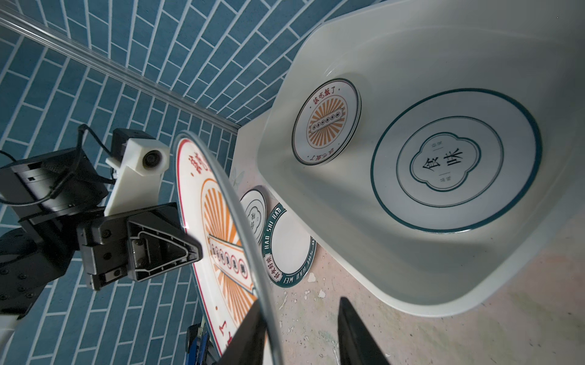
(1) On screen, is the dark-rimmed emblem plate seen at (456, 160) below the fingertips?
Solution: No.
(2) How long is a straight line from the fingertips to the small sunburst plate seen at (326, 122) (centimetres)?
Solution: Around 39.9 cm to the small sunburst plate seen at (326, 122).
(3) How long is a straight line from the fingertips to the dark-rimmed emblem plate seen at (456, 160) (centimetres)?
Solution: Around 27.8 cm to the dark-rimmed emblem plate seen at (456, 160).
